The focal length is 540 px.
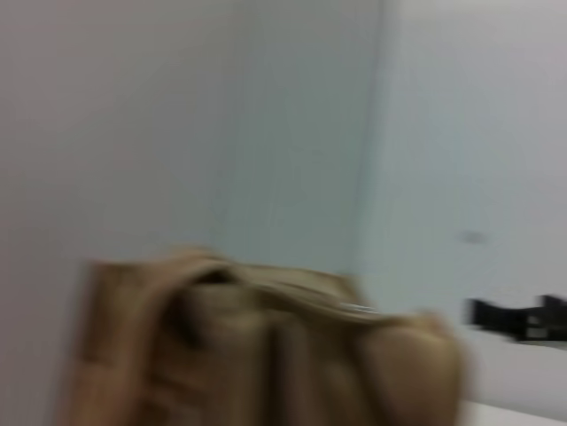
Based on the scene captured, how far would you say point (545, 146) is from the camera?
0.820 meters

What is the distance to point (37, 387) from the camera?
0.537 metres

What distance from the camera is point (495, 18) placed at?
0.865 m

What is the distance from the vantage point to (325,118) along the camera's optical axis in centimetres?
99.7

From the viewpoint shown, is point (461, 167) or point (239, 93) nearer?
point (239, 93)

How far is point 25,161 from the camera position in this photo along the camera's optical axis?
1.637 feet

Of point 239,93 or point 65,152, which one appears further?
point 239,93

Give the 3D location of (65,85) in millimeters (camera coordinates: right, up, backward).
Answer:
(-205, 125, -526)

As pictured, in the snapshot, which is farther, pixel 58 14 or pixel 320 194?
pixel 320 194

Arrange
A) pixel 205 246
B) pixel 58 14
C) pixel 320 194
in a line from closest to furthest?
pixel 58 14 < pixel 205 246 < pixel 320 194

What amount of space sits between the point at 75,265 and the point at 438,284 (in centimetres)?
58.3

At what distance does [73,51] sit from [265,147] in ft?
1.177

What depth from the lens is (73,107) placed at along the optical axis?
53.7 centimetres

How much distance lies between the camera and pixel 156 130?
0.633 meters

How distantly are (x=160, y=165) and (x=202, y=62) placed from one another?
152mm

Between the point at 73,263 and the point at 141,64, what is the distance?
0.230m

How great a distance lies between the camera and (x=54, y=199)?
0.528m

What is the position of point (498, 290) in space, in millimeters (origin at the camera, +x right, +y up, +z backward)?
(343, -117, -847)

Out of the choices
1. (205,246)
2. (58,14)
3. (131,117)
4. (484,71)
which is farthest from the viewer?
(484,71)

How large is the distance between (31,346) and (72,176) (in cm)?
17.1

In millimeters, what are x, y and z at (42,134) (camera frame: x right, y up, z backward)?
(-220, 76, -511)

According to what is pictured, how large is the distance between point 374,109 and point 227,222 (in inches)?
14.44

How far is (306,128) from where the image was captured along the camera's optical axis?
941 millimetres
